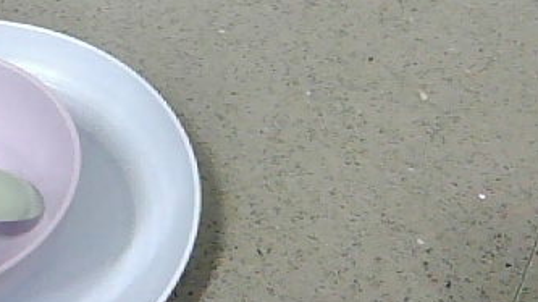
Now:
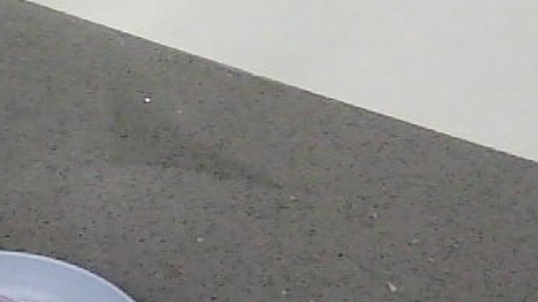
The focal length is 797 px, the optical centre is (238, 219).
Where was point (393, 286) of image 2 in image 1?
[424, 95]
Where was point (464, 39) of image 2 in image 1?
out of view
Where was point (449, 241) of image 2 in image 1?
[488, 52]
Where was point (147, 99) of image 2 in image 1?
out of view
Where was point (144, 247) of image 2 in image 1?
[162, 34]
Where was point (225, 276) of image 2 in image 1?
[247, 71]
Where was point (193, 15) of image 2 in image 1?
out of view
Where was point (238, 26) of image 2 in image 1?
out of view
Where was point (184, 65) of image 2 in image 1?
out of view
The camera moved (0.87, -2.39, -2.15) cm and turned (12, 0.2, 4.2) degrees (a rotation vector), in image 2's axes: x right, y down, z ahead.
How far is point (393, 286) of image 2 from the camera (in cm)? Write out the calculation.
Same point in image 1: (424, 95)
Lens distortion: small
With the camera's turn undone = (424, 95) rotated by (-12, -0.2, -4.2) degrees = (415, 250)
Shift in y = 250 - 286 = -36 px
Pixels from centre = 250 - 219 = 31 px
Depth = (focal length * move down - pixels from centre * move ahead) / shift = (797 * (-2.39) - 31 * (-2.15)) / (-36) = (-1904.83 - (-66.65)) / (-36) = -1838.18 / (-36) = 51.1 cm
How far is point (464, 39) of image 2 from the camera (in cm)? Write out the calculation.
Same point in image 1: out of view, so can't triangulate
Depth: about 58.3 cm
